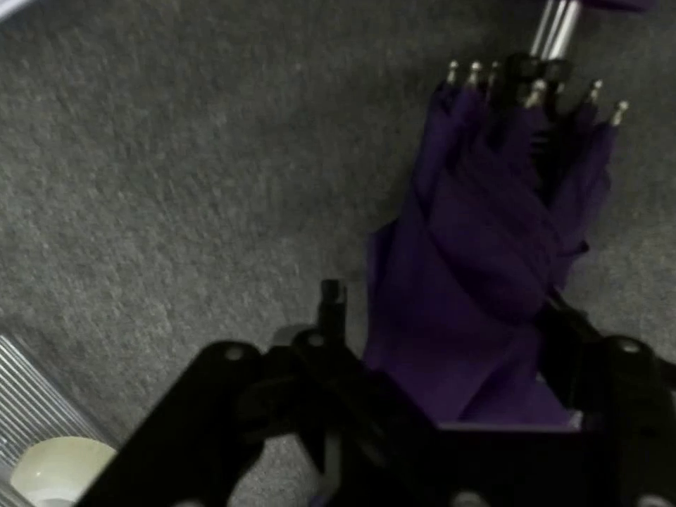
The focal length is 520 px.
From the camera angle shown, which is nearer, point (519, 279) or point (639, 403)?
point (639, 403)

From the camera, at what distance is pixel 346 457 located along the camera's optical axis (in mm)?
101

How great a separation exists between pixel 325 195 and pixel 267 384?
0.241ft

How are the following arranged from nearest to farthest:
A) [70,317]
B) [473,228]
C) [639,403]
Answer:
[639,403], [473,228], [70,317]

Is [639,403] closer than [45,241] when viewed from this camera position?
Yes

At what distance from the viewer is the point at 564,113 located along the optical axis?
0.153 metres

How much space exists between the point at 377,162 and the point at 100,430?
162 mm

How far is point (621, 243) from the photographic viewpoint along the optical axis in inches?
7.03

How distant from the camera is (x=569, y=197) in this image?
147mm

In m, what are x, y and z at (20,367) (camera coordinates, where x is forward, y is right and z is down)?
(0.201, -0.122, 0.044)

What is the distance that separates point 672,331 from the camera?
0.197 meters

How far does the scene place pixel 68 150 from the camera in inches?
6.38

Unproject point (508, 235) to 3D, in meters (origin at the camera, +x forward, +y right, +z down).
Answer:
(0.144, 0.048, -0.005)

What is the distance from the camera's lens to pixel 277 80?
0.496 feet

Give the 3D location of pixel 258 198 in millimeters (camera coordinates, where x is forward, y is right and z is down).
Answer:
(169, -26, -18)

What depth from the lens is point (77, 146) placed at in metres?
0.162

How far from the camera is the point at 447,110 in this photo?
14.4 cm

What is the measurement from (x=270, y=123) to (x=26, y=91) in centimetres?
7.2

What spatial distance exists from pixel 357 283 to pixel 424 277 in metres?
0.040

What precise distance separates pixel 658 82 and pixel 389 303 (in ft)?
0.338

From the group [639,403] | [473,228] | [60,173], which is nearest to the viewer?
[639,403]

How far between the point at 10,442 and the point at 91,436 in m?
0.034
